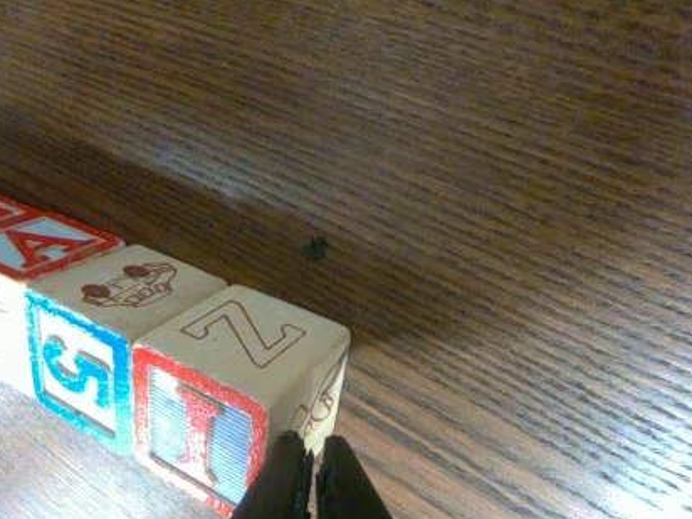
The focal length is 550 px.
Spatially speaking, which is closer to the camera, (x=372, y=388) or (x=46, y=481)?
(x=372, y=388)

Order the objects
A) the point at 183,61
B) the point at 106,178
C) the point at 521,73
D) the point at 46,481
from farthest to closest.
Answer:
the point at 46,481 → the point at 106,178 → the point at 183,61 → the point at 521,73

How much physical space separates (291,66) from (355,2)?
0.02 meters

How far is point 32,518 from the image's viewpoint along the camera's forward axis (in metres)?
0.21

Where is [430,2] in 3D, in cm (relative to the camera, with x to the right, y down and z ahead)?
(1.3, -3.9, 8.4)

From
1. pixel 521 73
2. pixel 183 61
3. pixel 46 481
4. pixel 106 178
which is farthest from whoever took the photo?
pixel 46 481

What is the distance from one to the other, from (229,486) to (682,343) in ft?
0.25

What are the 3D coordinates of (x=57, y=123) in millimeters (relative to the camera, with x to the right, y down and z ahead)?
(-71, -34, 129)

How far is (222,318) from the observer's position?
0.10 metres

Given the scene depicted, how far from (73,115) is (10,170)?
0.03 meters

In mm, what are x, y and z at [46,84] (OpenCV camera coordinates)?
(-73, -42, 127)

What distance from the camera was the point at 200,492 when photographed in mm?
96

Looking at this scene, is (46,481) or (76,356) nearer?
(76,356)

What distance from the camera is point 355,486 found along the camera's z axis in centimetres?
7.2

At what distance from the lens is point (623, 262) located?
8.4cm

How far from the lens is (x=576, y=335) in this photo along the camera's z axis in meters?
0.09

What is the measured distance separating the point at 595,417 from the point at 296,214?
0.06 meters

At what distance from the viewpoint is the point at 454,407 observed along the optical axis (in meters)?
0.10

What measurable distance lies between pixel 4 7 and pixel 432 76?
0.353 feet

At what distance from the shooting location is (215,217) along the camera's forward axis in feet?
0.38

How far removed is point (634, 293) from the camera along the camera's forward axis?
0.09 meters

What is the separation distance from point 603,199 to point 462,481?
6.1cm

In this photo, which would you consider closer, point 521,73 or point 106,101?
point 521,73
